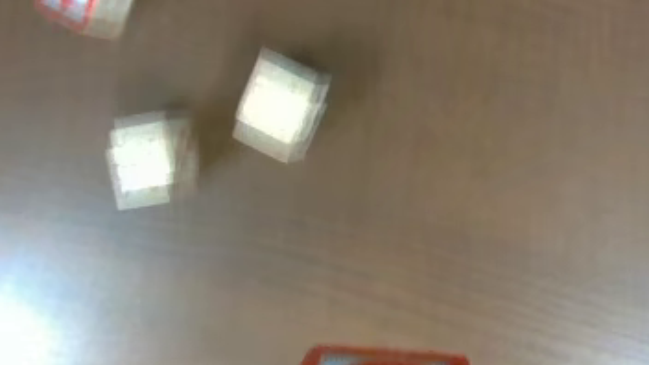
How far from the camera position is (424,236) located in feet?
0.979

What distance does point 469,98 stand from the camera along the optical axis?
0.285 m

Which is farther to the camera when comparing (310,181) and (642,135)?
(310,181)

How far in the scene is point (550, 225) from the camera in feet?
0.931

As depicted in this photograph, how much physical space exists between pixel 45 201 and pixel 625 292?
0.311 metres

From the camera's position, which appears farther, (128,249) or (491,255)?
(128,249)

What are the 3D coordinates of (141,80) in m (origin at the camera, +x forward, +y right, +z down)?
(0.322, -0.095, -0.054)

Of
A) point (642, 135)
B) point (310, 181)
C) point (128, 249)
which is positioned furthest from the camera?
point (128, 249)

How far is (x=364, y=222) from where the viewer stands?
0.305 metres

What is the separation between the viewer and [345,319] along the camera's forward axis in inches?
12.35

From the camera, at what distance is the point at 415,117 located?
0.292 metres

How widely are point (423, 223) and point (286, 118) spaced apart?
86mm

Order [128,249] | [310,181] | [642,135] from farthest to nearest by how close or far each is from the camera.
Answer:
[128,249] > [310,181] > [642,135]

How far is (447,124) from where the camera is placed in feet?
0.947

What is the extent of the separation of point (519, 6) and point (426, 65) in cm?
5.0

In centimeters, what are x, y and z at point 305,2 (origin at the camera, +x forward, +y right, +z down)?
(29.7, -0.9, -8.8)

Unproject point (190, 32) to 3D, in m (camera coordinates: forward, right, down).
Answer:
(0.312, -0.067, -0.077)

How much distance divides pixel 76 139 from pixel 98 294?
0.285ft

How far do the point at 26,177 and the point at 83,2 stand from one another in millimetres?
112

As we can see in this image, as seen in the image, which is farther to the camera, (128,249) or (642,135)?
(128,249)

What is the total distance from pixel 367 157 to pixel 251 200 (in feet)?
0.215

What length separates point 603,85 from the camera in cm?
27.0

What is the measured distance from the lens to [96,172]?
1.098 ft
